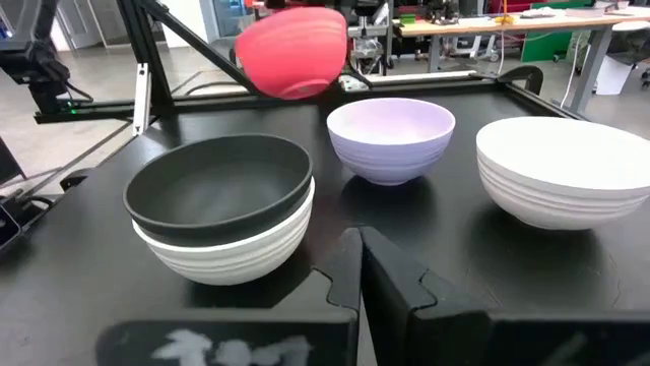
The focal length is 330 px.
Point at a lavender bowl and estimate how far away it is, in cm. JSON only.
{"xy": [389, 131], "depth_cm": 45.2}
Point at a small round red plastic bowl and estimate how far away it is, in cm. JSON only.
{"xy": [291, 46], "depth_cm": 36.1}
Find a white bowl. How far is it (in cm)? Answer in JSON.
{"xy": [565, 172], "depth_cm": 35.1}
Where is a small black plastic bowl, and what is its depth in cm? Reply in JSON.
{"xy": [219, 188], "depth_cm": 32.7}
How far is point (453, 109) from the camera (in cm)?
58.2
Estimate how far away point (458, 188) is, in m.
0.376
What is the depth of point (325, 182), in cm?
40.8
